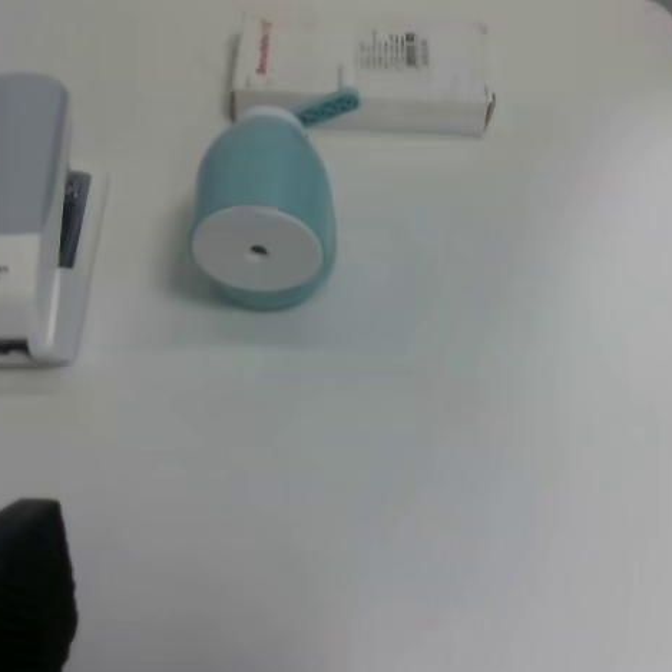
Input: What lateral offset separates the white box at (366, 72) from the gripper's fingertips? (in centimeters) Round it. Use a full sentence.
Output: I need to move sideways to line up with the white box at (366, 72), and the move is 2 cm to the left.
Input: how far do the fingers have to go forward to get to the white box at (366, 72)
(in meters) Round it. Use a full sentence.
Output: The approach-axis offset between the TCP and the white box at (366, 72) is 0.44 m.
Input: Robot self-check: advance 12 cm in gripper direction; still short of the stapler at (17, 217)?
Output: yes
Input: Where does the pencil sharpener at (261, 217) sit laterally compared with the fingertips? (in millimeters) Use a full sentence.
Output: The left/right displacement of the pencil sharpener at (261, 217) relative to the tool tip is 62 mm to the left.
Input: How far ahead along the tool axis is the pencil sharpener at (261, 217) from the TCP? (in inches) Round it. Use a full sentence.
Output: Looking down the gripper's axis, the fingertips are behind the pencil sharpener at (261, 217) by 11 in.
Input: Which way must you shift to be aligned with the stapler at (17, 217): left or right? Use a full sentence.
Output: To line up with the stapler at (17, 217), the gripper must shift left.
